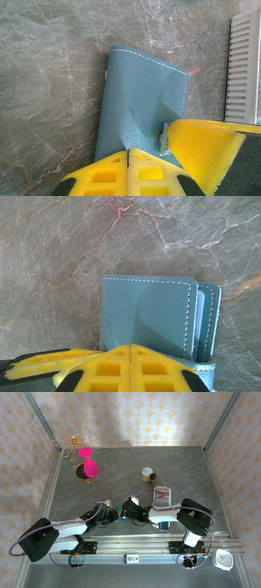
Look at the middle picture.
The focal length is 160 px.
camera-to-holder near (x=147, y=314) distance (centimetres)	9.5
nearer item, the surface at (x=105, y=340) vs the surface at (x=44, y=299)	surface at (x=105, y=340)
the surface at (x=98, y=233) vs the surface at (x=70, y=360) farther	surface at (x=98, y=233)
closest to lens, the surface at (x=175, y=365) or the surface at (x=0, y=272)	surface at (x=175, y=365)
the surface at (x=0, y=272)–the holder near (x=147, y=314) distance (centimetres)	32.6
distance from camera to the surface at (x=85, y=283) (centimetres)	15.5
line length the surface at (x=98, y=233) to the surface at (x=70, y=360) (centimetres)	10.7
